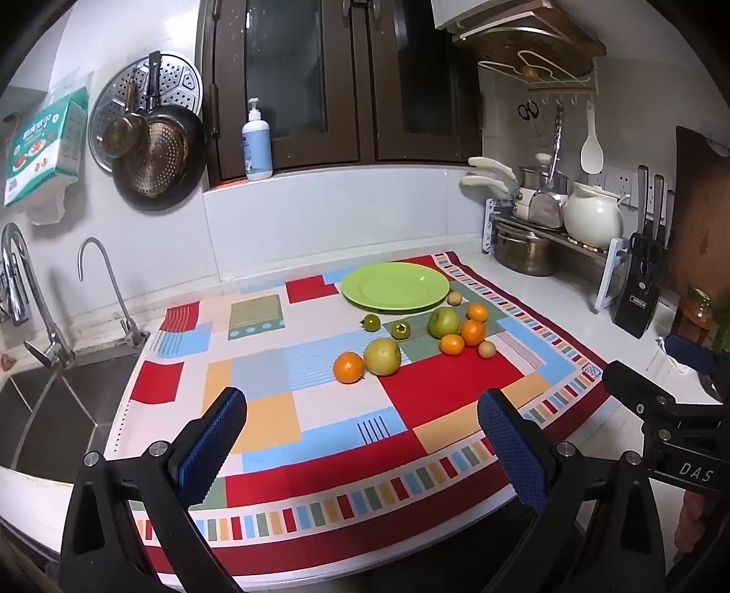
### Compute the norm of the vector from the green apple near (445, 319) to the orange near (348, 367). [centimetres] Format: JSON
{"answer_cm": 16.4}

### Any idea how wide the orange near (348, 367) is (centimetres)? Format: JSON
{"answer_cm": 3.9}

